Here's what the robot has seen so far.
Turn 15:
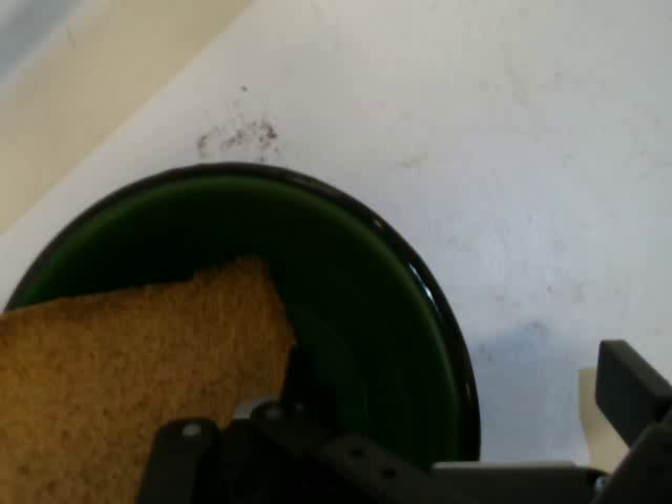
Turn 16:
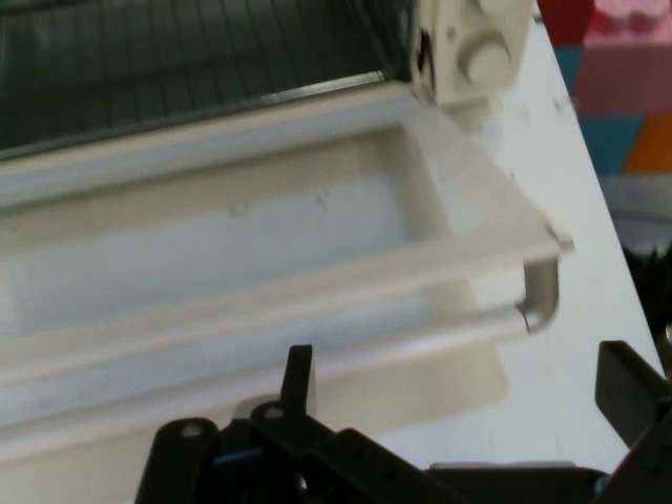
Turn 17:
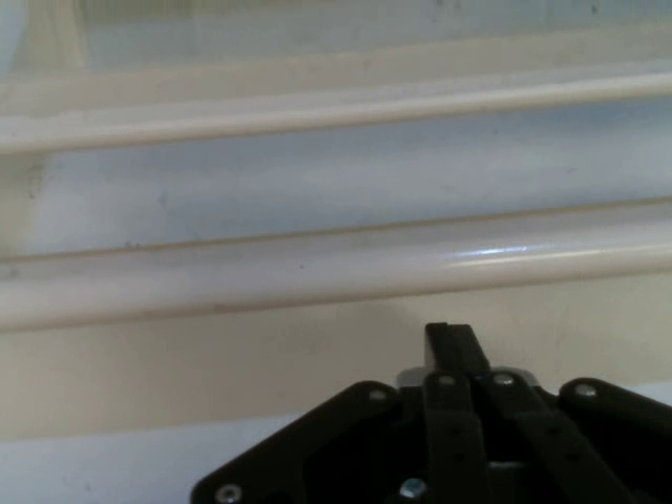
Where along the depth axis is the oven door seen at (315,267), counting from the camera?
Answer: around 16.2 cm
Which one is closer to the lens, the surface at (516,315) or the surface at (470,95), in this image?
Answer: the surface at (470,95)
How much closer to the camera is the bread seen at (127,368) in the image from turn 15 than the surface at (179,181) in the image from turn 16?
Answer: 35.8 cm
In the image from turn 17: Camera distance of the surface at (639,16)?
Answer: around 32.8 cm
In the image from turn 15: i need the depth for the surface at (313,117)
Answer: around 25.4 cm
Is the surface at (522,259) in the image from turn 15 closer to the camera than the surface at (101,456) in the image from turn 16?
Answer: yes
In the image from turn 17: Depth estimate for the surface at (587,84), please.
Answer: around 14.1 cm
